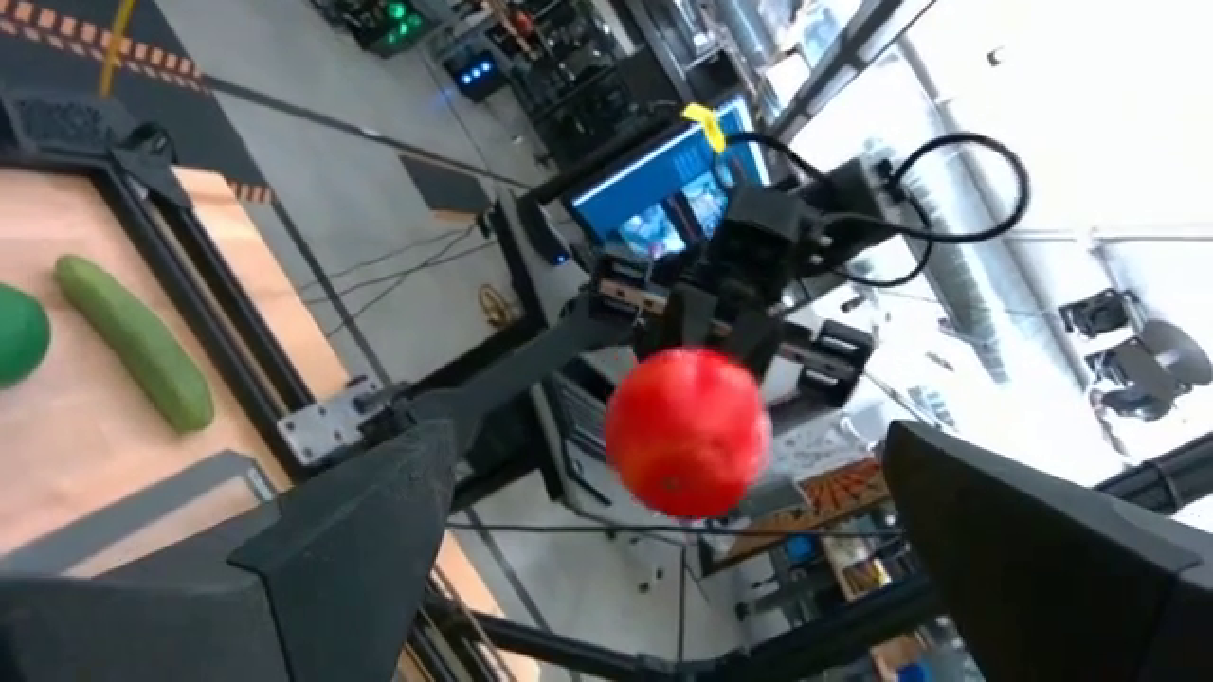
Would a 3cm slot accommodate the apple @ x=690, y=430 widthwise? No
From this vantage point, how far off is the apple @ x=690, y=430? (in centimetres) 26.8cm or so.
